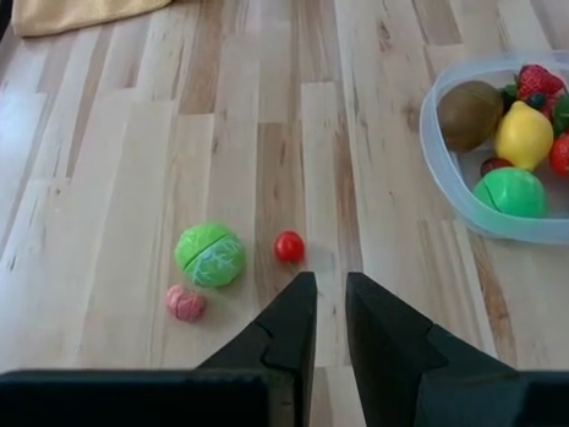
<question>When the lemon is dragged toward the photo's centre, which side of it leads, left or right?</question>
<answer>left</answer>
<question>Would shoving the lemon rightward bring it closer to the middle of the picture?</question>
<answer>no</answer>
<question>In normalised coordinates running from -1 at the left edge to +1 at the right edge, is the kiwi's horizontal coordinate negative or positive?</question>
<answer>positive</answer>
